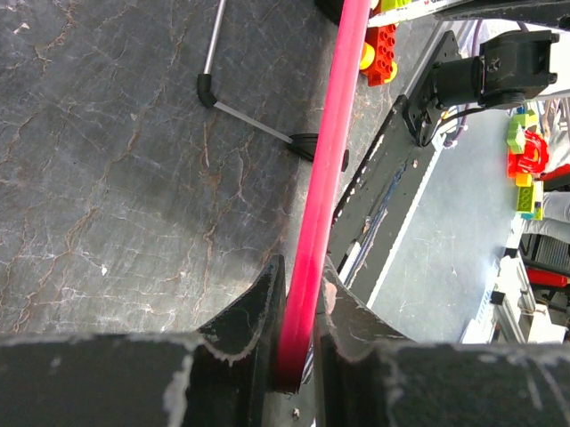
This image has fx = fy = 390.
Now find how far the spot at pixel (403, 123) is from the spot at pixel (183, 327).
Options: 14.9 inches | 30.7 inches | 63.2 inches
14.9 inches
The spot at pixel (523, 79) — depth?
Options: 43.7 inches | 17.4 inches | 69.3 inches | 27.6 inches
17.4 inches
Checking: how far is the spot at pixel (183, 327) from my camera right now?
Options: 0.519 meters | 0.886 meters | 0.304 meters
0.304 meters
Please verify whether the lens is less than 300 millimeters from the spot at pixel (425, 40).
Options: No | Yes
No
